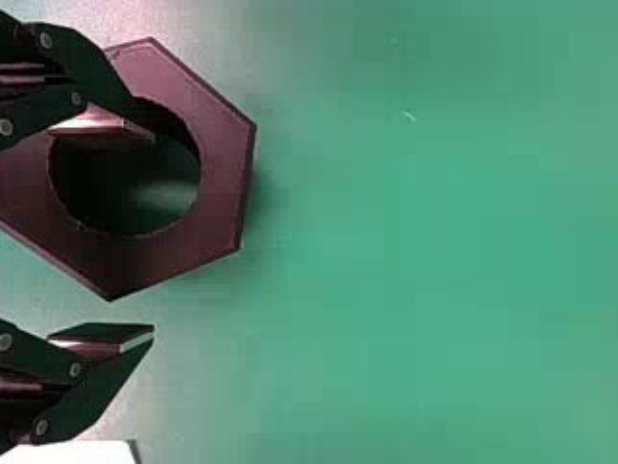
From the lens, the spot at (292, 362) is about 9.0 in away.
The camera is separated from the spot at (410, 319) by 9.4 in.
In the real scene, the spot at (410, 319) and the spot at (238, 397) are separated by 4.1 in, point to point.
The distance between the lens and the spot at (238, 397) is 8.8 in.
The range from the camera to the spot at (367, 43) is 9.5 in.
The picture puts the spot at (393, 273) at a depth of 9.4 in.
